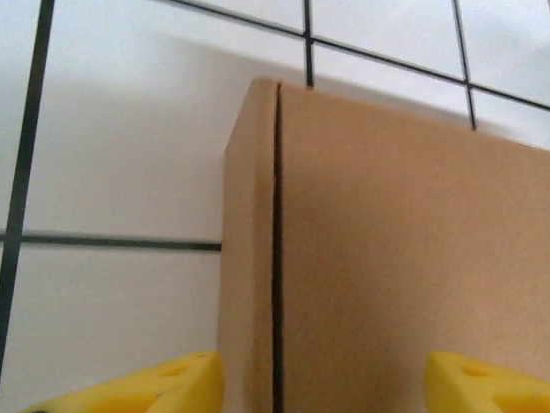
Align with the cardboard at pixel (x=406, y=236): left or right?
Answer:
right
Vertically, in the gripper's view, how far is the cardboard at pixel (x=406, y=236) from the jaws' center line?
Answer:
up: 1.6 cm
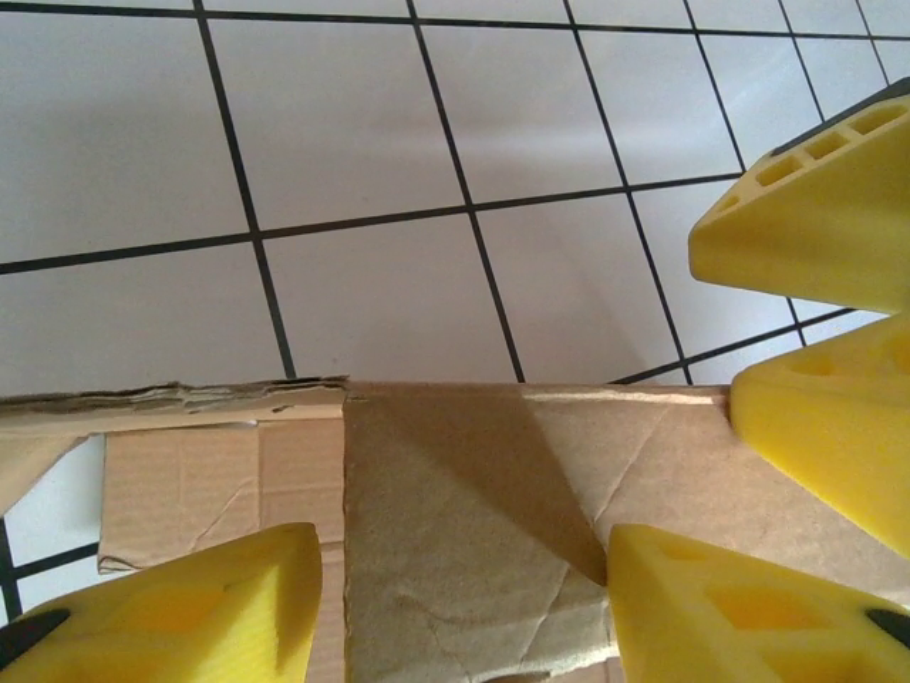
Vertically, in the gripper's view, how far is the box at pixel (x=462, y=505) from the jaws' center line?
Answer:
up: 1.2 cm
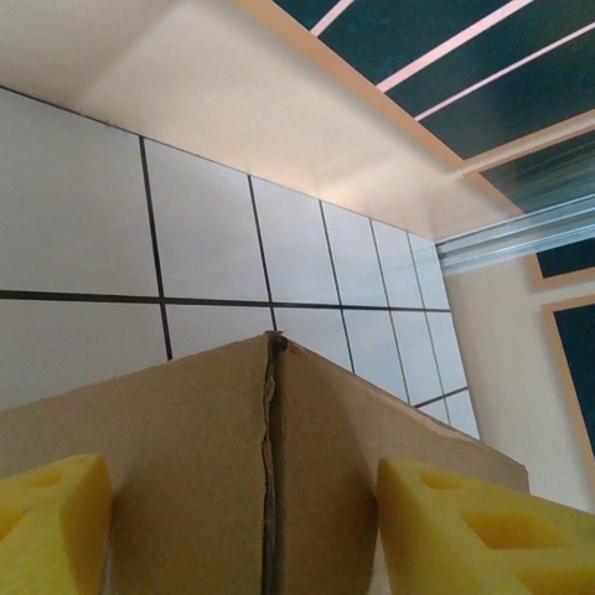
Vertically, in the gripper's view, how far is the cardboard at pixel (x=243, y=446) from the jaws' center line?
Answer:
up: 1.4 cm
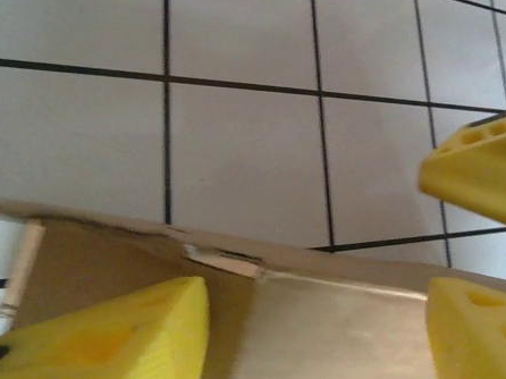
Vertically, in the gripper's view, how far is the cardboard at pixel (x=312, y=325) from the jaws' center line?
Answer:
down: 1.1 cm
